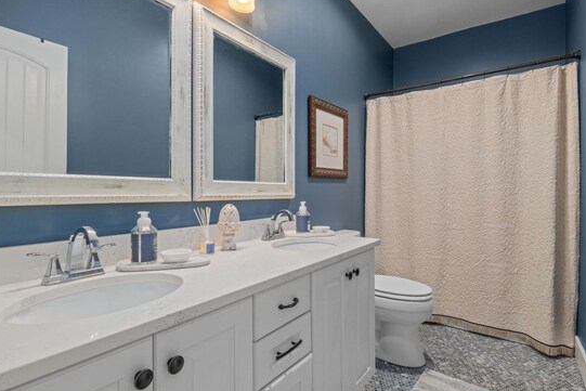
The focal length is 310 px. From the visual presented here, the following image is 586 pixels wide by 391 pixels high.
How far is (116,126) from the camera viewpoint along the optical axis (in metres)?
1.08

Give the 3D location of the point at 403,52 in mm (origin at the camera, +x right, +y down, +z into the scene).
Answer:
(1113, -1442, 3189)

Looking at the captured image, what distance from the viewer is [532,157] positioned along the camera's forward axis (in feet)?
6.92

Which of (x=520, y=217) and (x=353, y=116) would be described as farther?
(x=353, y=116)

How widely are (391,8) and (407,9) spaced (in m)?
0.13

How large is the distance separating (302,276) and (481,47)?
285 centimetres

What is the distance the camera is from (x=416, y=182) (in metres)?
2.53

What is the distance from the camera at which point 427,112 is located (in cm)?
249

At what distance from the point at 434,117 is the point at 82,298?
250 cm

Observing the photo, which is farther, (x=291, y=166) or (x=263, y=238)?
(x=291, y=166)

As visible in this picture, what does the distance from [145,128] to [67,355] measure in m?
0.86

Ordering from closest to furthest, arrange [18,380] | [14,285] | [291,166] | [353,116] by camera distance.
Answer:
[18,380]
[14,285]
[291,166]
[353,116]

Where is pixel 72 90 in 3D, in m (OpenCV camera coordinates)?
(-0.69, -0.33, 0.97)

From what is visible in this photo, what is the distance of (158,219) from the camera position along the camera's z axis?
1.18m

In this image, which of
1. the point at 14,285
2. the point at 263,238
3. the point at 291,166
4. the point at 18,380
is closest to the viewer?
the point at 18,380

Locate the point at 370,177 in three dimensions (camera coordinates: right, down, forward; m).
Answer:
(0.66, -0.16, 2.69)

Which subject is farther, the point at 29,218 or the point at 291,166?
the point at 291,166

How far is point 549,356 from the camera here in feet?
6.40

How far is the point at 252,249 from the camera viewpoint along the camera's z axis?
133 centimetres

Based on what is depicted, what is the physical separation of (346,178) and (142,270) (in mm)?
1780

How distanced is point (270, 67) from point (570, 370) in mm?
2412

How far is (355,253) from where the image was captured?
1.40m

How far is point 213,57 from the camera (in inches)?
54.4
